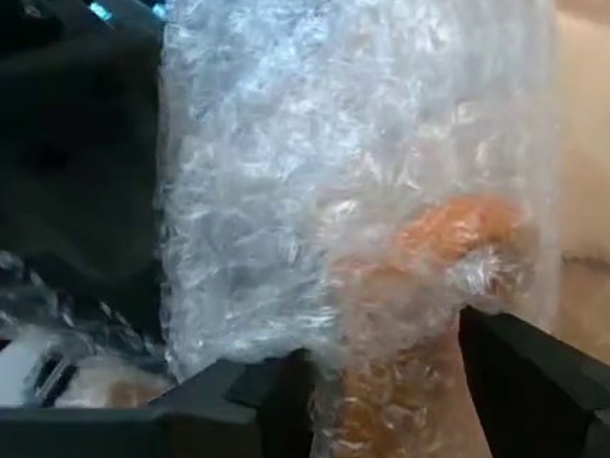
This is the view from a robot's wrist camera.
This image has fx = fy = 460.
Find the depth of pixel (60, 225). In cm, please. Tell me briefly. Seen from the camera, pixel (60, 225) lies at a depth of 11 cm.
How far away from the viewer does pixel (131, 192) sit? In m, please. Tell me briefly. In this image, the depth of pixel (131, 192) is roughly 0.11 m.
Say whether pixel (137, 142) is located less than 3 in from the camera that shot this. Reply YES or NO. NO
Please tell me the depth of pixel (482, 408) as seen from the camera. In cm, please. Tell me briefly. Relative to the camera, pixel (482, 408) sits at a depth of 9 cm.
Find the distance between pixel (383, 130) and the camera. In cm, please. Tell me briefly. The distance between the lens and pixel (383, 130) is 10 cm.
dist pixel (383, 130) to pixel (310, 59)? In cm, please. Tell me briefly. The vector from pixel (383, 130) to pixel (310, 59) has a length of 2 cm.
